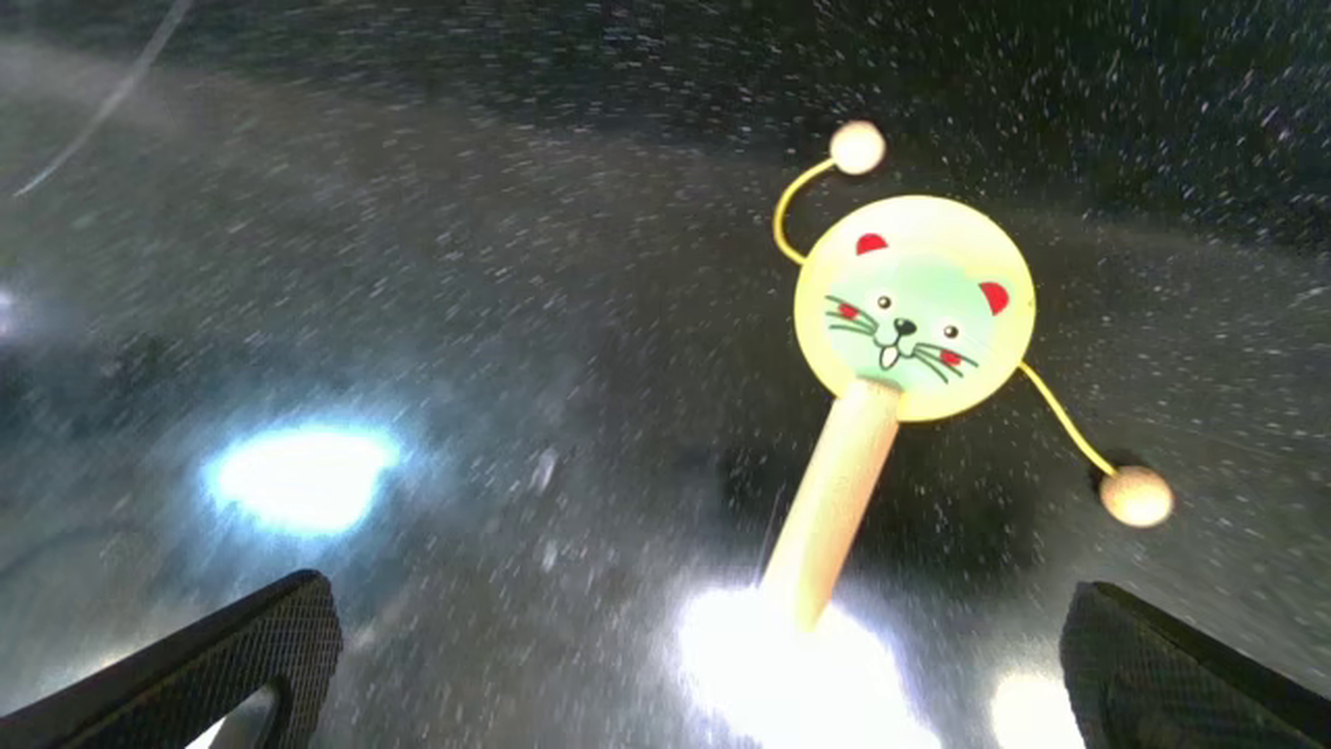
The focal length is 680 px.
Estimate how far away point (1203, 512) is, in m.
0.138
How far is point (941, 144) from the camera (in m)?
0.152
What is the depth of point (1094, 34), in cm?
14.4
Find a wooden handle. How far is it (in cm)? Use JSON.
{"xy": [857, 437], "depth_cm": 14.5}
